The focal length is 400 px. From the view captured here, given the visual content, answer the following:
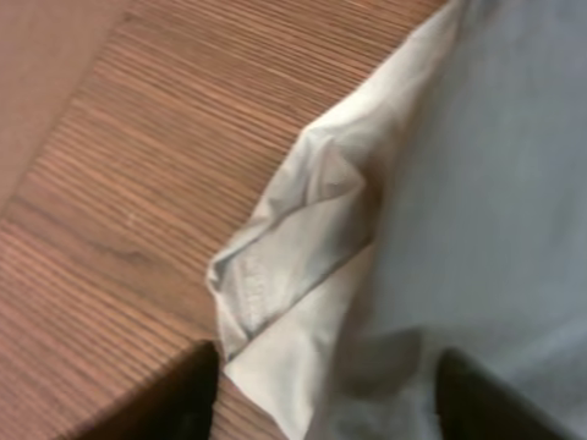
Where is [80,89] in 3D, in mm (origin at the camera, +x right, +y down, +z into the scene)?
(-131, -81, 257)

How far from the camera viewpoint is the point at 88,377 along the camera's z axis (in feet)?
0.72

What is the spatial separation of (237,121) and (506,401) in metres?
0.19

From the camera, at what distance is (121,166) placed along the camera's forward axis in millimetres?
238

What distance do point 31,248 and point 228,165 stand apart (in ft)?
0.42

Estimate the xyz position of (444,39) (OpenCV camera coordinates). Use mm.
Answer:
(75, -90, 190)

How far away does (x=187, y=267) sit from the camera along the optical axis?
215 millimetres

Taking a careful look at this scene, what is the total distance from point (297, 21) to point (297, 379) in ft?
0.61

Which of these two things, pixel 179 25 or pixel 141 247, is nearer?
pixel 141 247

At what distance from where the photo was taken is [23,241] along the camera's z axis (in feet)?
0.81

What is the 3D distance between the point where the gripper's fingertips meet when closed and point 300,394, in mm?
69

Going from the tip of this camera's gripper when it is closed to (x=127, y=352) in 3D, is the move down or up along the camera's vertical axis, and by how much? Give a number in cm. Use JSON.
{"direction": "down", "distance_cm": 3.6}

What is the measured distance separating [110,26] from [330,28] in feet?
0.46

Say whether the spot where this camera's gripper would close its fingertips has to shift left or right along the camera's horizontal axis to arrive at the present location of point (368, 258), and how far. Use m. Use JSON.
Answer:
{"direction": "right", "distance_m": 0.022}

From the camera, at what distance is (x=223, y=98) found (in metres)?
0.23

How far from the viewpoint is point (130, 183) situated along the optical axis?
0.23 m

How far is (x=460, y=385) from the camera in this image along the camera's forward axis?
0.07 meters

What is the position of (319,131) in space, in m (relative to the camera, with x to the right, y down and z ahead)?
(0.014, -0.044, 0.199)

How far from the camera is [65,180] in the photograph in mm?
248

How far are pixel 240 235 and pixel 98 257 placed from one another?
0.10 meters

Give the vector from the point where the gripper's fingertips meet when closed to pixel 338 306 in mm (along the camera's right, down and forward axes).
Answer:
(9, -1, 57)

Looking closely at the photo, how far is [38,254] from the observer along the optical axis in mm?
243

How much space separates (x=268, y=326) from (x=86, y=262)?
0.420 ft

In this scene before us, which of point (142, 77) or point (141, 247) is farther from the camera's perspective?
point (142, 77)
